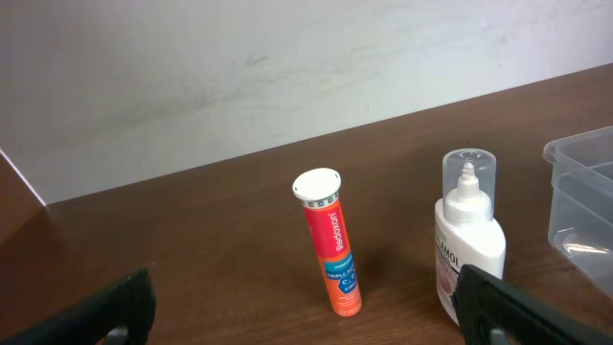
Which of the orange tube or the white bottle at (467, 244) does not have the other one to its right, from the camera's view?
the white bottle
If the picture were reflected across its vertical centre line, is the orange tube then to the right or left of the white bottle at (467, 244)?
right
